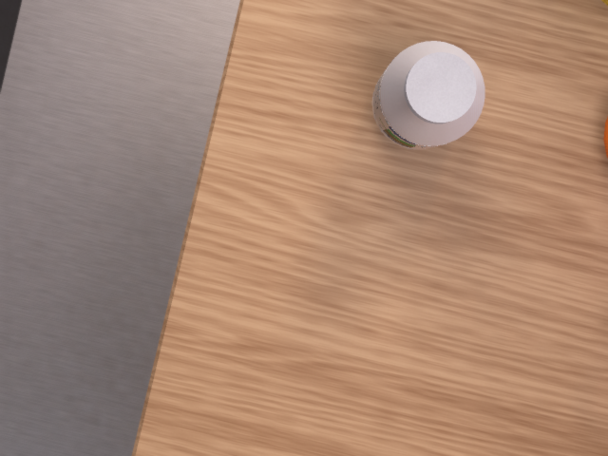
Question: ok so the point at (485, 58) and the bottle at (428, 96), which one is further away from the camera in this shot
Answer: point at (485, 58)

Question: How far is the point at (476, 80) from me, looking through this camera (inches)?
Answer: 23.9

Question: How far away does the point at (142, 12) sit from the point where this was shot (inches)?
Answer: 51.0

